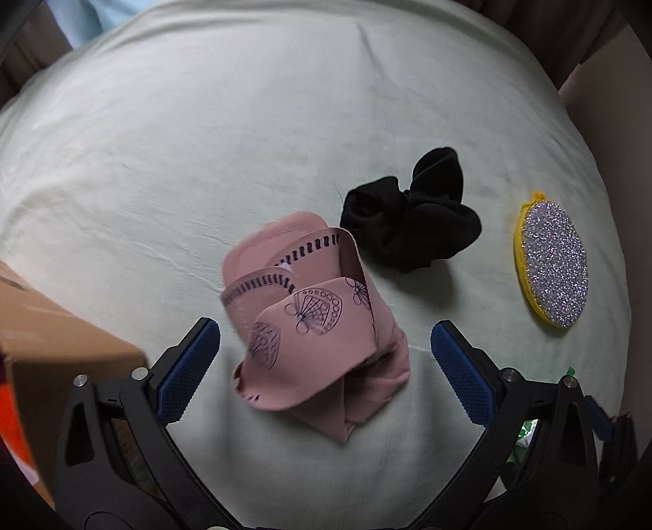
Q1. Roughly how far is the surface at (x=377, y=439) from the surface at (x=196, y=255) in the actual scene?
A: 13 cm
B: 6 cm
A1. A

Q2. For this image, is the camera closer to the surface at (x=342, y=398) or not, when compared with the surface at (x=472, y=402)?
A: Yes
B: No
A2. B

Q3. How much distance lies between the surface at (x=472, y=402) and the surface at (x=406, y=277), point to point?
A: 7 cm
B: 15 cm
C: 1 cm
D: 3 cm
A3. A

